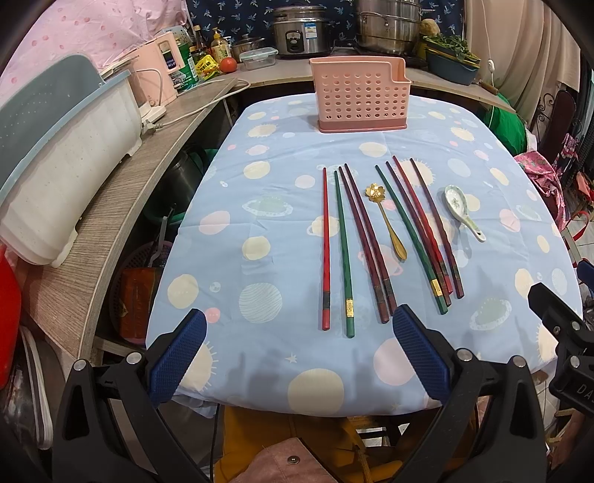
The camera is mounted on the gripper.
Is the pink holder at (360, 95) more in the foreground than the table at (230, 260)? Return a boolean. false
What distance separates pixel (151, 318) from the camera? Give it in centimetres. About 23.8 cm.
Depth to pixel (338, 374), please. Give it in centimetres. 18.5 cm or so.
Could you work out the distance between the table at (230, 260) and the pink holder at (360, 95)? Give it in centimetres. They're about 35.1 cm apart.
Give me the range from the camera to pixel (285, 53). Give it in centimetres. 71.3 cm or so.
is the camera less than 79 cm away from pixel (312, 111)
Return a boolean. true
